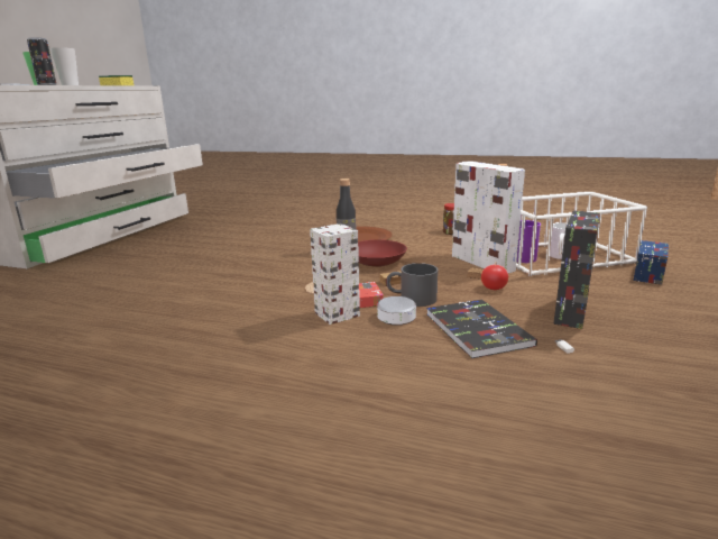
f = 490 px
How far from the bowl seen at [380, 250] is the box seen at [336, 272]?
approximately 486 mm
How far is the box seen at [336, 272] from me, looking through this camera?
approximately 1024 mm
Checking: how far is the point at [466, 338] from my camera right now?
approximately 949 mm
Identify the one closer to the camera: the point at [708, 185] or the point at [466, 256].
the point at [466, 256]
Please determine whether the point at [530, 464] is closer to the camera than the bowl seen at [380, 250].
yes
Tell me how far into the scene the point at [322, 297] sits, measured from the camera.
approximately 1058 mm
